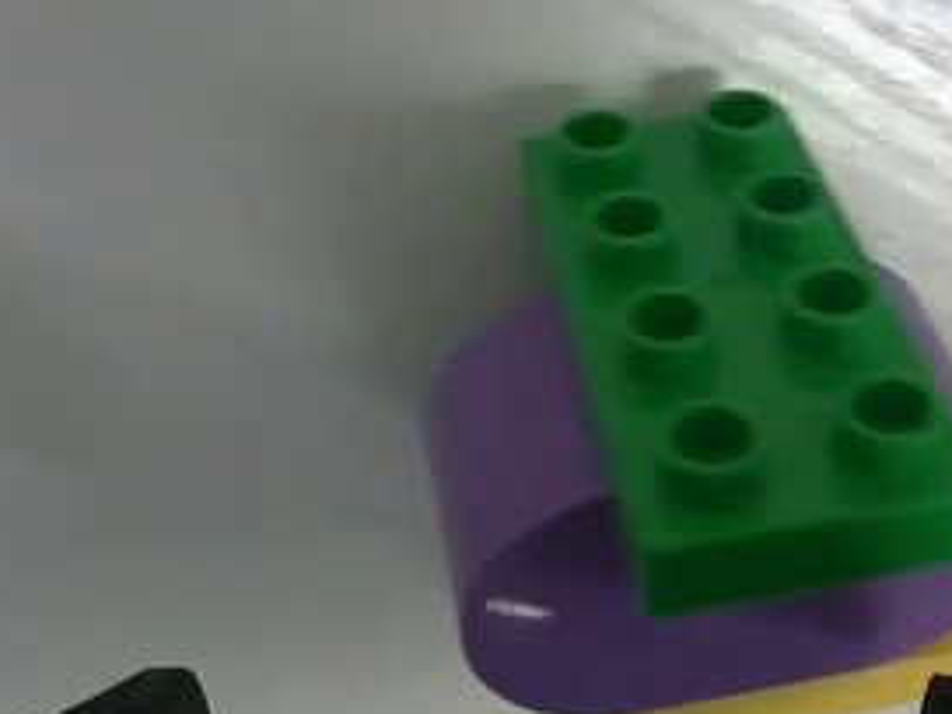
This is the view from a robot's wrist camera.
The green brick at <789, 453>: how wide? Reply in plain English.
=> Edge to edge, the green brick at <789, 453> spans 2.9 cm.
